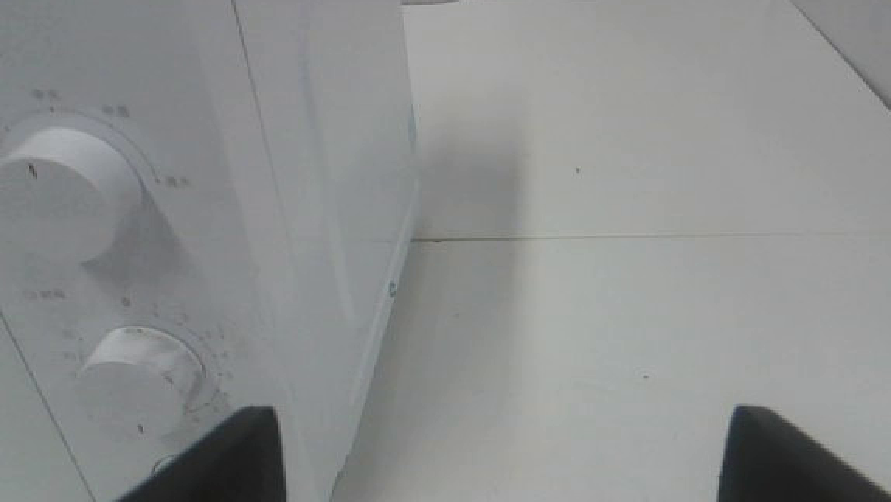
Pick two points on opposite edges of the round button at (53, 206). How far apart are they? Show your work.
True size ≈ 4.0 cm
Opposite edges: (25, 250), (99, 138)
Size in the image = √((99 - 25)² + (250 - 138)²) = 134 px
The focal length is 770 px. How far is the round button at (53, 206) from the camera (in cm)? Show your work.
Depth = focal length · true size / size in the image = 770 · 4.0 / 134 = 23.0 cm
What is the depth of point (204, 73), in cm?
21.7
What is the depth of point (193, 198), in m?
0.239
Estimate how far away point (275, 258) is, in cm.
27.0
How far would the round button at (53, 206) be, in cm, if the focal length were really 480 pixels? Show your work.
Depth = focal length · true size / size in the image = 480 · 4.0 / 134 = 14.3 cm
